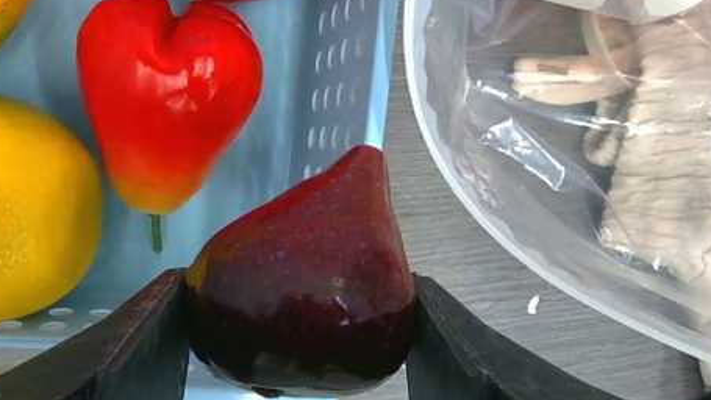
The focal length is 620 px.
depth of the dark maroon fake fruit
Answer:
12.1 cm.
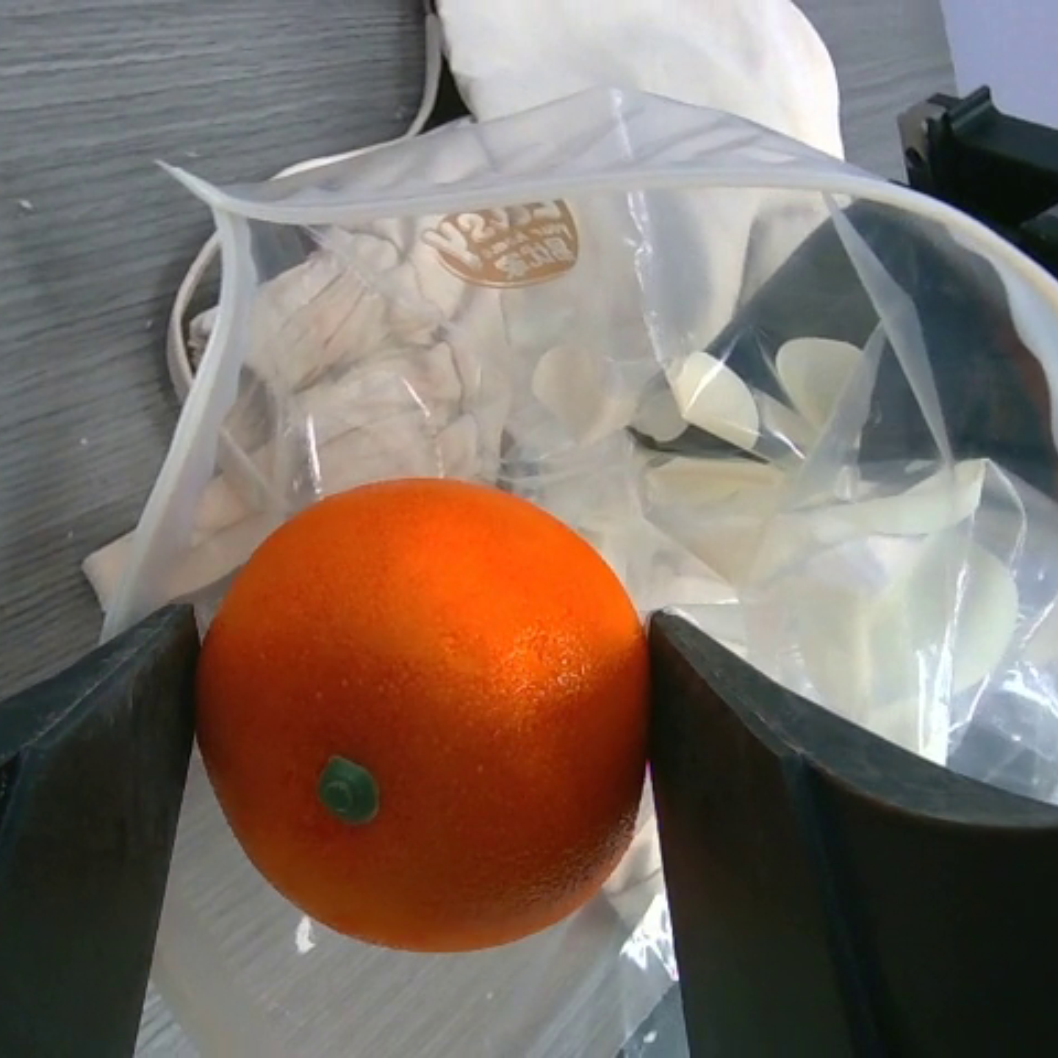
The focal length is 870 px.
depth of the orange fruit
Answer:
11.3 cm.
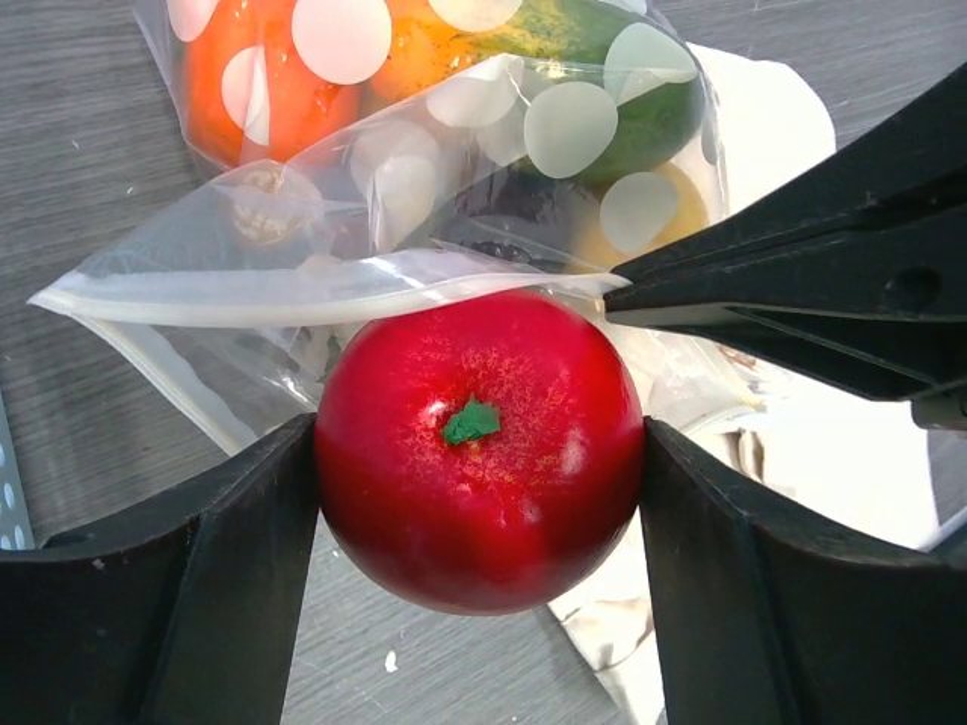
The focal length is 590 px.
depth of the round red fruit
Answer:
10.9 cm.
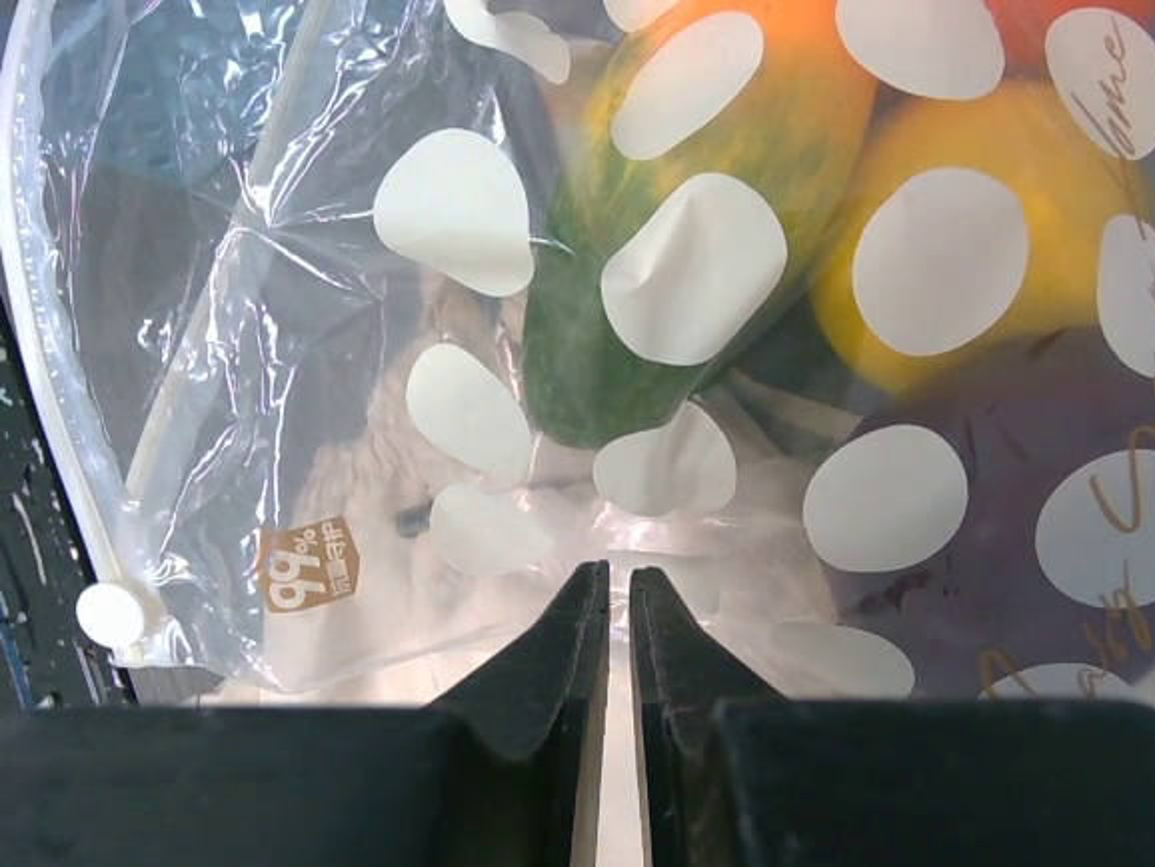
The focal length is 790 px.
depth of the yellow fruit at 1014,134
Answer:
13.2 cm.
